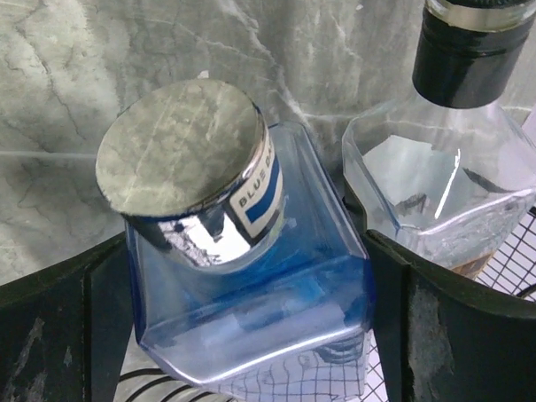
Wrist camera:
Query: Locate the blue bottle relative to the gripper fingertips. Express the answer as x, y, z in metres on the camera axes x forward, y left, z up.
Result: (-0.053, -0.002, -0.002)
